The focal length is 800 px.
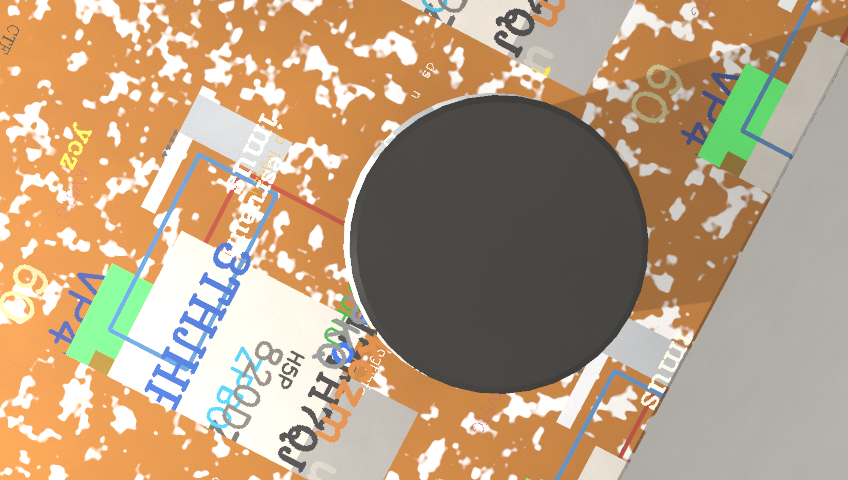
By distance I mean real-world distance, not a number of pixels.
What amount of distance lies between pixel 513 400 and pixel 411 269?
0.15 m

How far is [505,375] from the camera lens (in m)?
0.20

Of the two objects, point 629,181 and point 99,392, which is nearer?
point 629,181

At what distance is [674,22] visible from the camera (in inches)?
12.88

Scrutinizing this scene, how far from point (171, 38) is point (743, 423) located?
2.609ft

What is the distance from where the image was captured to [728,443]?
0.91 m

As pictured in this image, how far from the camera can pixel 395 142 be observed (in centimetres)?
20.1

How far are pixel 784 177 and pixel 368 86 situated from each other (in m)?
0.97

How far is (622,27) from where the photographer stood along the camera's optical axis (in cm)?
32.7

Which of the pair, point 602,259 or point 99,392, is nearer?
point 602,259

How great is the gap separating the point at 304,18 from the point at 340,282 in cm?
10.9

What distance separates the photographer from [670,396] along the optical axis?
113.5 centimetres

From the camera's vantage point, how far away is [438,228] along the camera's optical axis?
0.658ft

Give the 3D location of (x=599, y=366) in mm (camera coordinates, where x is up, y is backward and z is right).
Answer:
(-53, -332, 73)

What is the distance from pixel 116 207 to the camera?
330 mm

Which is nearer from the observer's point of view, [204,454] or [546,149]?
[546,149]

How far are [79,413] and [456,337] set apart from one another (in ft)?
0.68

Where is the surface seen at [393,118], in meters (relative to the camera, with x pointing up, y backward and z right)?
(0.050, -0.329, -0.013)

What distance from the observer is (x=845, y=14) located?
327 mm

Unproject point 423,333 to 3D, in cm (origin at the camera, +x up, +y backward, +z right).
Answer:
(-2.4, -20.1, 0.0)

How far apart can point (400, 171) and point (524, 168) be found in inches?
1.22
